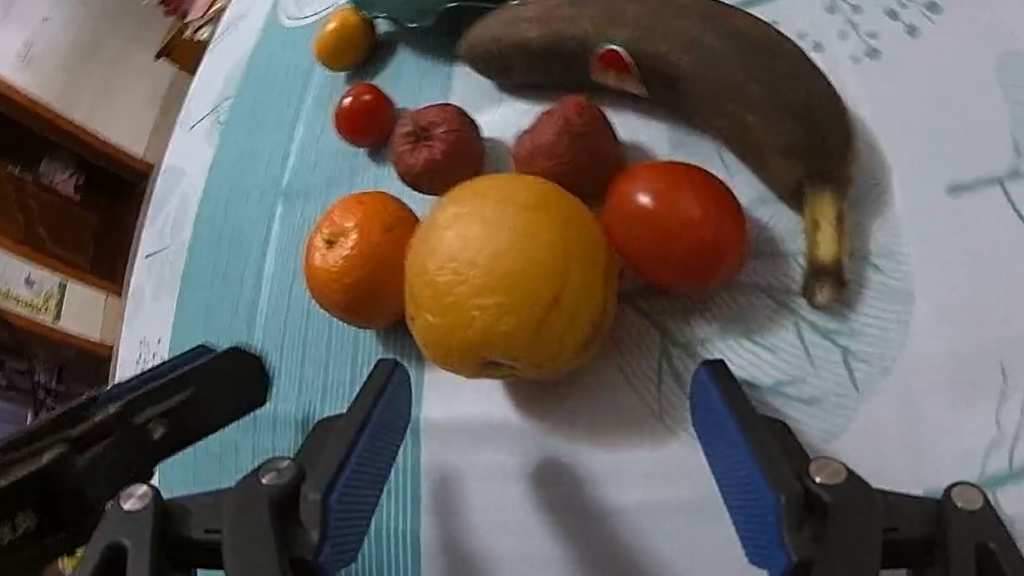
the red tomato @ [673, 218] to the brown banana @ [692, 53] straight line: 4.5 cm
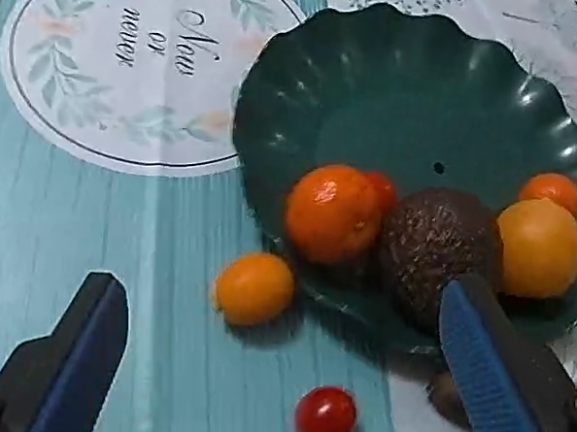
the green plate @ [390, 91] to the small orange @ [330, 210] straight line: 14.2 cm
